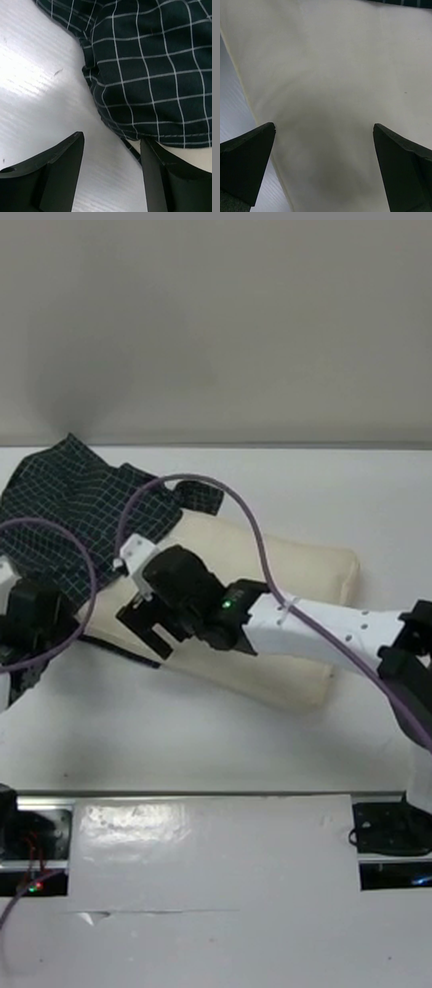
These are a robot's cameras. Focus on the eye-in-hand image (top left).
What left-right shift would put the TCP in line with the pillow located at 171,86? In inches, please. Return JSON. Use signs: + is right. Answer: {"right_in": 1.8}
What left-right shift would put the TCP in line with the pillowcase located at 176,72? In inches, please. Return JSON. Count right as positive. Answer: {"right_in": 1.9}
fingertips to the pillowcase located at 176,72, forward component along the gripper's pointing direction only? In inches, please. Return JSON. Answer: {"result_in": 1.1}
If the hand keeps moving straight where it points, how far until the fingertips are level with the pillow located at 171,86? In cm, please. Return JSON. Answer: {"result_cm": 2.1}
